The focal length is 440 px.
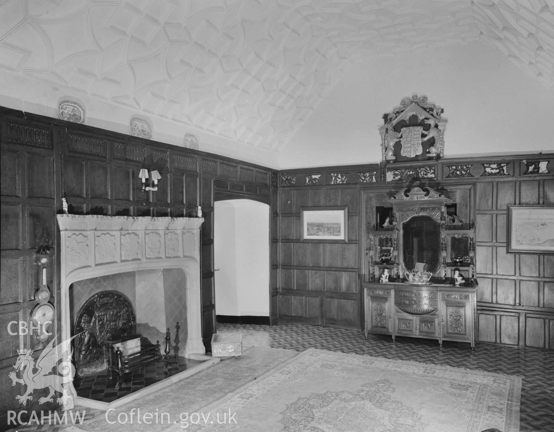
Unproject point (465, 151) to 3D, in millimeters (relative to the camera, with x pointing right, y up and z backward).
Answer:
(3609, 1230, -8414)

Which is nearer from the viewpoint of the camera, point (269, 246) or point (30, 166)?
point (30, 166)

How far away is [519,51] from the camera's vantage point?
6.91m

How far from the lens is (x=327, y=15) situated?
22.5 feet

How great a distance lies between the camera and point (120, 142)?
5926mm

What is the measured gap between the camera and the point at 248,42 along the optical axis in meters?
6.54

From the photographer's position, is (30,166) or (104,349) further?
(104,349)

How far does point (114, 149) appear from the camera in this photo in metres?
5.84

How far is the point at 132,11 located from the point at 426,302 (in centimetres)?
660

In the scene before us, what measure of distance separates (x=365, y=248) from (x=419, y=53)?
4.03 meters

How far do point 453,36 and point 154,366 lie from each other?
7.56 m

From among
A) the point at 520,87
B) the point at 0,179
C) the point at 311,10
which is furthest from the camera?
the point at 520,87

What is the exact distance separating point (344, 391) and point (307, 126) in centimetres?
597

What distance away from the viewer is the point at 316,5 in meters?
6.47

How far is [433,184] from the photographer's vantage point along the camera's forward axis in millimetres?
8641

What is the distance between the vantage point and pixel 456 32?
772cm

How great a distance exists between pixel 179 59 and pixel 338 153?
14.7ft

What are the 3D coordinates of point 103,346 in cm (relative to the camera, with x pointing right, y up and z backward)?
(-246, -184, -624)

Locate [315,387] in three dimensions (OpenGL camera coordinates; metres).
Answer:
(0.51, -2.26, -5.79)

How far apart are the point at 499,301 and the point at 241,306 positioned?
5337 mm

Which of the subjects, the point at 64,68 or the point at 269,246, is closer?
the point at 64,68

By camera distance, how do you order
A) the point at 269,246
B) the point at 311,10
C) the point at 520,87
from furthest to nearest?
1. the point at 269,246
2. the point at 520,87
3. the point at 311,10

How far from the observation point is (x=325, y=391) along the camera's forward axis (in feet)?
18.6
